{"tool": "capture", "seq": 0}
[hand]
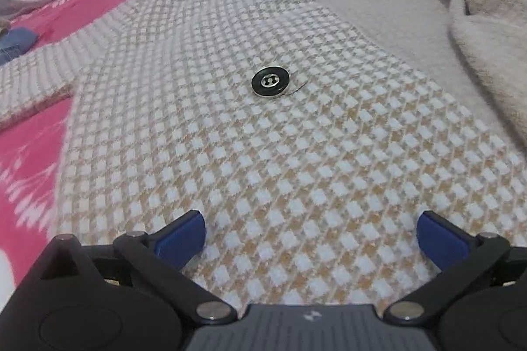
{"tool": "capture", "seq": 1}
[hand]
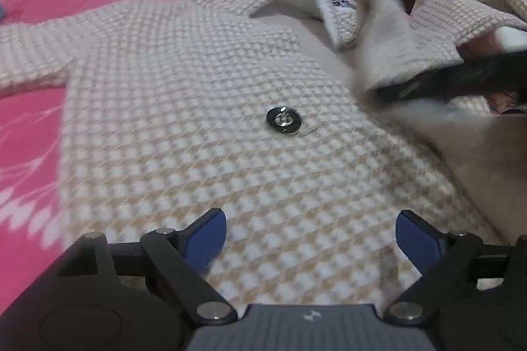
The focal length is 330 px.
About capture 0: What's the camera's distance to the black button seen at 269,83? Somewhere near 23.1 centimeters.
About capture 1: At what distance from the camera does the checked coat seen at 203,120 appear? About 22.4 centimeters.
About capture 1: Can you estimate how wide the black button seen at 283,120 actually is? 2.8 centimeters wide.
